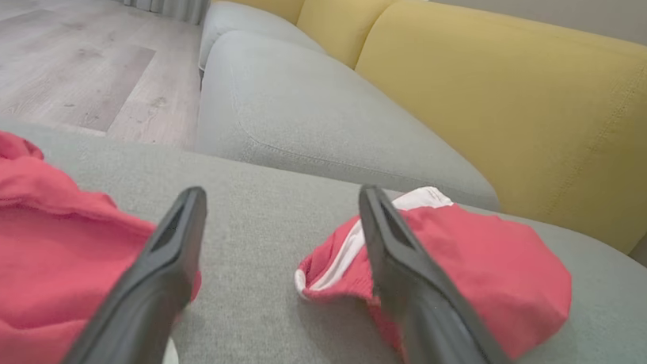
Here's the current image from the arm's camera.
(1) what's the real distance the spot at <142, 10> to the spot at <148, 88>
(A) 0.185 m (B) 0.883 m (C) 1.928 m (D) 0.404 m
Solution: (C) 1.928 m
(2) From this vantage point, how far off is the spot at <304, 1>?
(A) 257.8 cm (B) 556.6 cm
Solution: (A) 257.8 cm
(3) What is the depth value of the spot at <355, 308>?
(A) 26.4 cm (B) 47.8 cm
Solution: (A) 26.4 cm
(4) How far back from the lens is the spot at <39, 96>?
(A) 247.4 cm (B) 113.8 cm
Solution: (B) 113.8 cm
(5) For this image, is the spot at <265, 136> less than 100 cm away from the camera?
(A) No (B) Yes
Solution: (B) Yes
